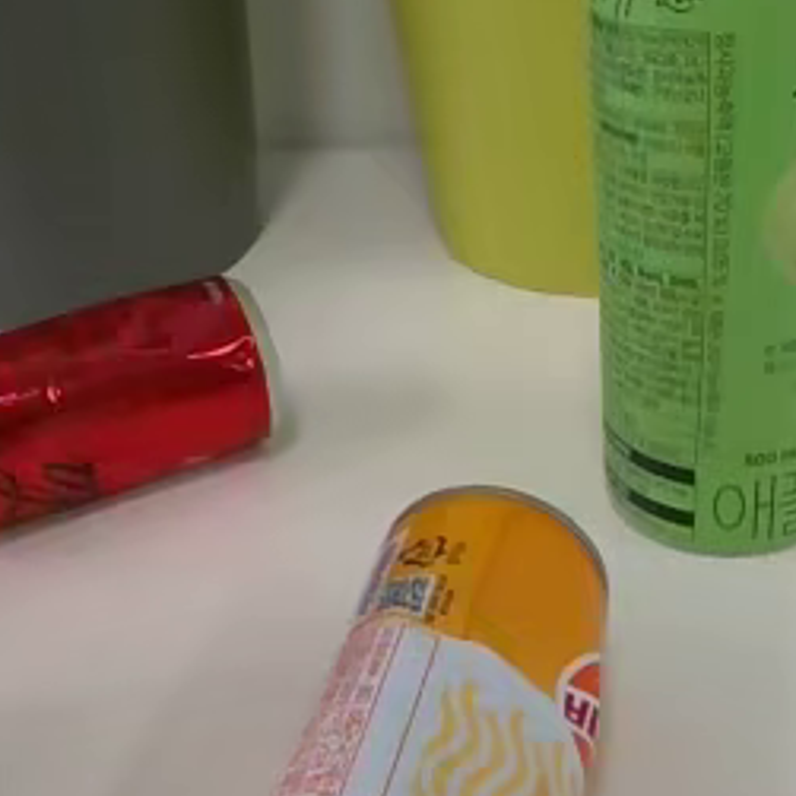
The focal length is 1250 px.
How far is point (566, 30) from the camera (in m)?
0.403
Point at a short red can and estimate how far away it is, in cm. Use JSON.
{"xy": [122, 394], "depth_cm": 34.9}
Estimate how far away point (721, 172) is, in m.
0.268
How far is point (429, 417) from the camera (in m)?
0.395
